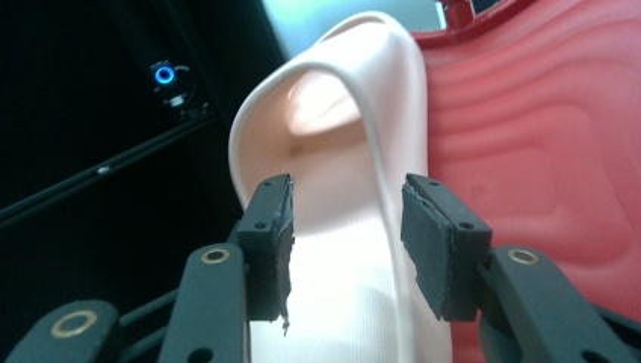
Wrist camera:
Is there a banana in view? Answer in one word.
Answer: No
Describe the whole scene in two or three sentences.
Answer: A dark two-fingered gripper reaches toward a pale, whitish object with a curved band, which looks like a slide slipper. A red, ridged plastic surface fills the right side. The left side is mostly black, with a small glowing blue ring in the dark.
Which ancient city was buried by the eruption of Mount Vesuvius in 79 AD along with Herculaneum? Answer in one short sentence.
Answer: The city was Pompeii.
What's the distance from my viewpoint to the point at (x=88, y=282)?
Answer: 96 centimetres
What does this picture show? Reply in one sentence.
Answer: It shows a close-up from a gripper of a pale slipper-like object beside a red plastic surface, with a dark background on the left.
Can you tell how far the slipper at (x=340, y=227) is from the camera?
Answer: 19 centimetres
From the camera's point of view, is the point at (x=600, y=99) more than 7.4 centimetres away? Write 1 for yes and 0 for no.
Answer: 1
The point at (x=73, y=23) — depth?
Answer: 94 centimetres
